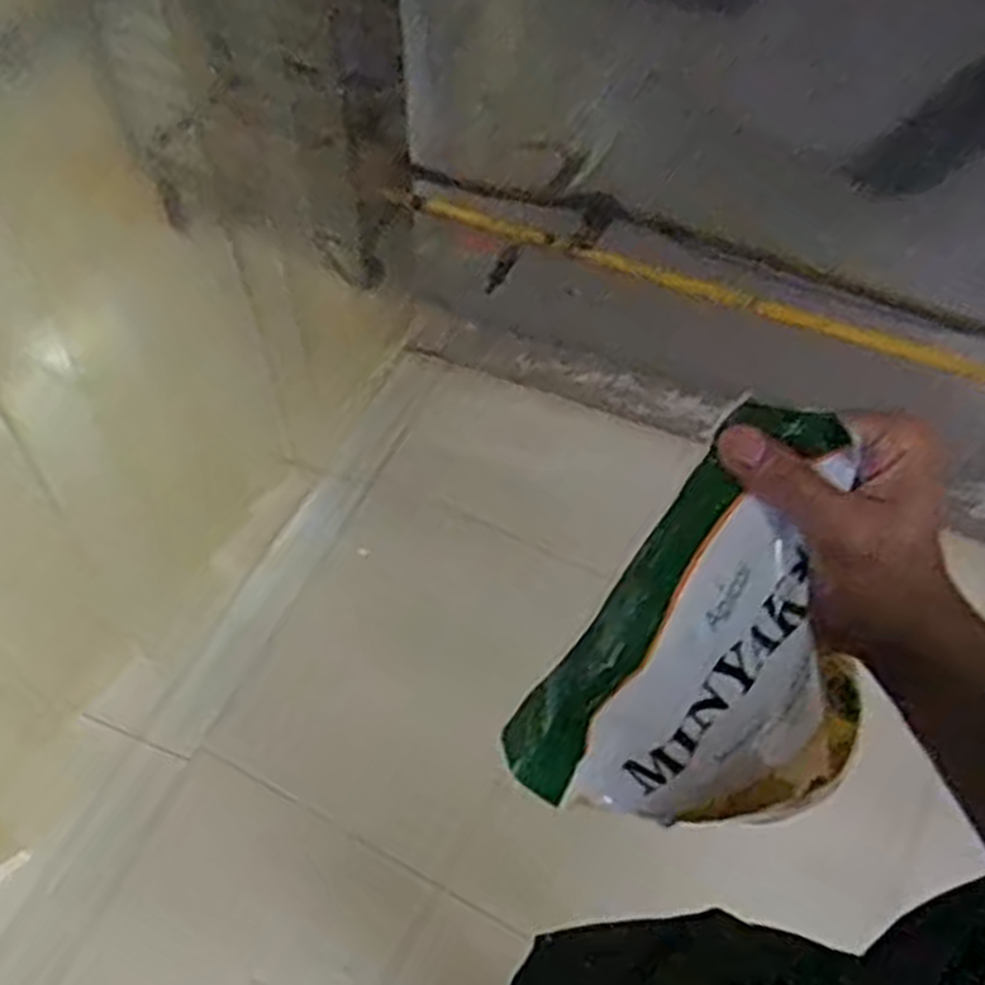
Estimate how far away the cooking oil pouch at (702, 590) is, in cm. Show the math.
Endpoints: (827, 411), (550, 805)
Real size ≈ 20.4 cm
Size in pixels = √((827 - 550)² + (805 - 411)²) = 482 px
Focal length ≈ 1000 px
Depth = focal length × real size / size in pixels = 1000 × 20.4 / 482 = 42.3 cm
